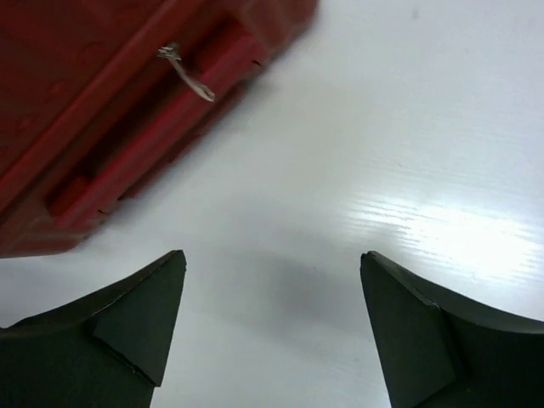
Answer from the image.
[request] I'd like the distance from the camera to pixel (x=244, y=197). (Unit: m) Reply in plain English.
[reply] The z-distance from the camera to pixel (x=244, y=197) is 0.327 meters.
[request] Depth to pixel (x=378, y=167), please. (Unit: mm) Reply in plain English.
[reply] From the viewpoint of this photo, pixel (x=378, y=167) is 293 millimeters away.
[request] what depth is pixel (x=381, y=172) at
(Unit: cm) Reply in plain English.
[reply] In camera coordinates, pixel (x=381, y=172) has a depth of 29.2 centimeters.
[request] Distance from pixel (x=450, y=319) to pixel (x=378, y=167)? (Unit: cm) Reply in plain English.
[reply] In the real scene, pixel (x=378, y=167) and pixel (x=450, y=319) are separated by 23.2 centimeters, point to point.
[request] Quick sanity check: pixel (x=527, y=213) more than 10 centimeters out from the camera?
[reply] yes
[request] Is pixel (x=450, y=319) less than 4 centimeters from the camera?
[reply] no
